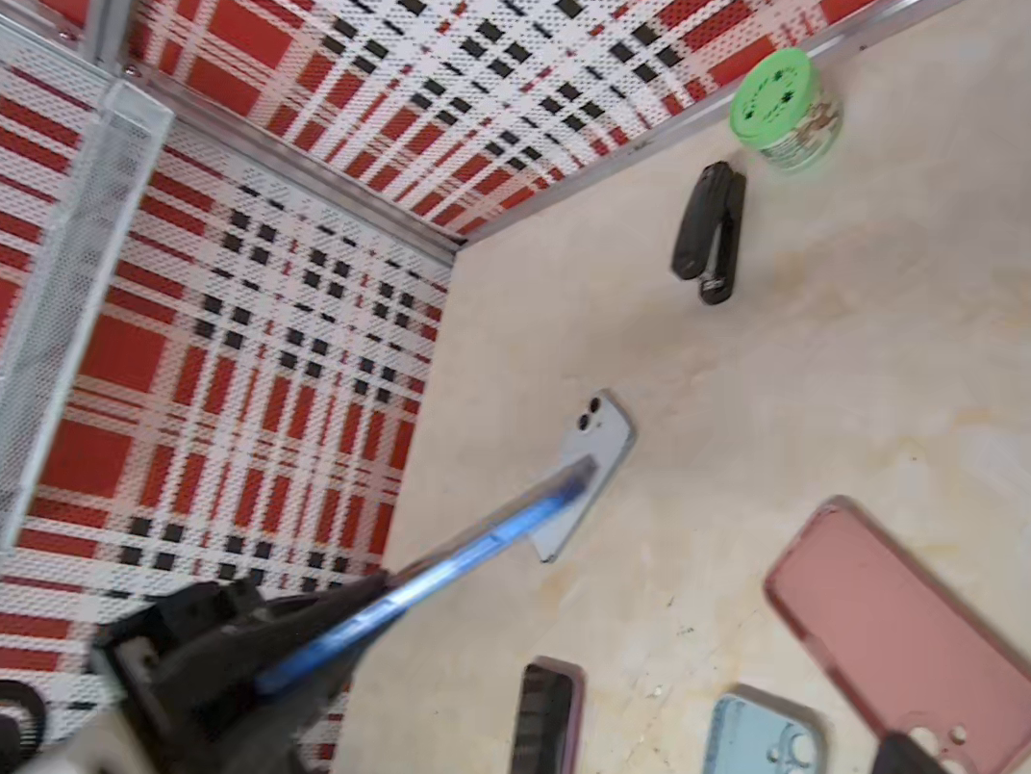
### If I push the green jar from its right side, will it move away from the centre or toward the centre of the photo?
Toward the centre

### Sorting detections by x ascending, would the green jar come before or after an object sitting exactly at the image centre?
After

